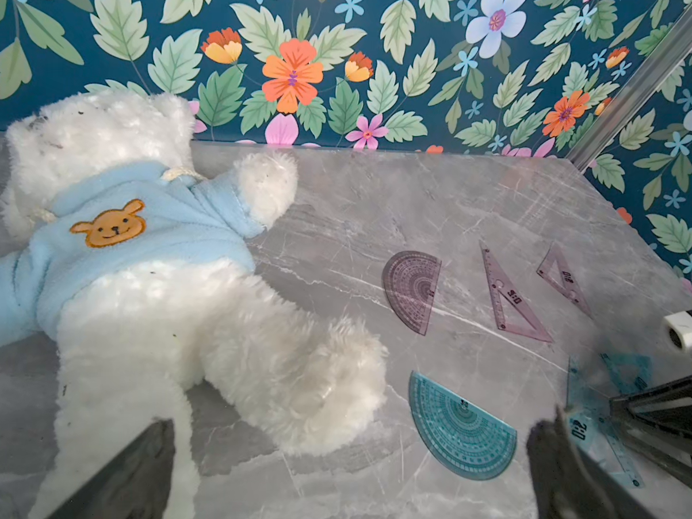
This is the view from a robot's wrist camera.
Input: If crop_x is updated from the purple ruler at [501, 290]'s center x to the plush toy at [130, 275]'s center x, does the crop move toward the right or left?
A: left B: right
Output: A
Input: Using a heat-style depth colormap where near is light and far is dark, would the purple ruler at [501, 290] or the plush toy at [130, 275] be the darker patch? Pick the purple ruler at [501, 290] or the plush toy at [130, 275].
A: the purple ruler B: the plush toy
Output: A
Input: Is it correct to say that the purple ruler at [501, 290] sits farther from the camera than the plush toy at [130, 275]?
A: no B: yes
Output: B
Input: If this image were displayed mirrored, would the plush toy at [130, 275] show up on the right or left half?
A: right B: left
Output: A
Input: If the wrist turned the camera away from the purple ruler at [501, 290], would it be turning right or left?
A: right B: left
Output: B
